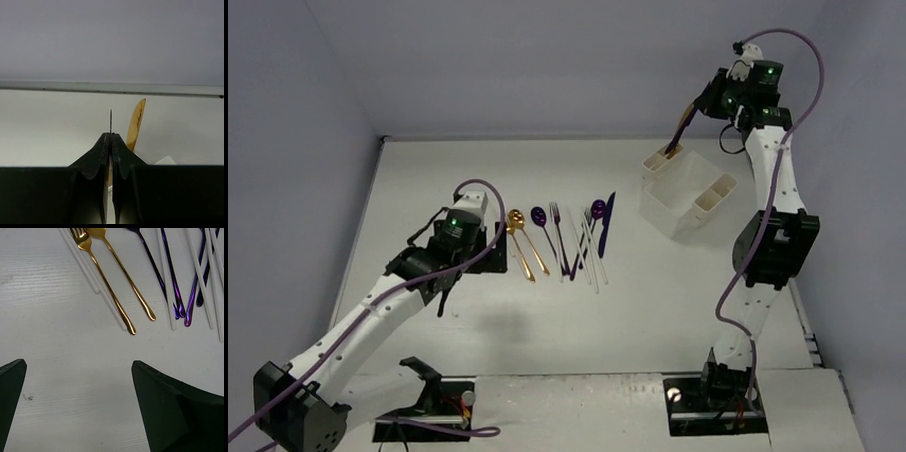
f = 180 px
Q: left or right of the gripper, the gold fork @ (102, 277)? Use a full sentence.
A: The gold fork @ (102, 277) lies to the gripper's right.
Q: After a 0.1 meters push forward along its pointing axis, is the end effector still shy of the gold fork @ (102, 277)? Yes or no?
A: yes
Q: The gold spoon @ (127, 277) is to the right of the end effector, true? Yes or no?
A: yes
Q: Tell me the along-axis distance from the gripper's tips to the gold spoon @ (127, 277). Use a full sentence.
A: The remaining forward travel before the fingers are even with the gold spoon @ (127, 277) is 0.181 meters.
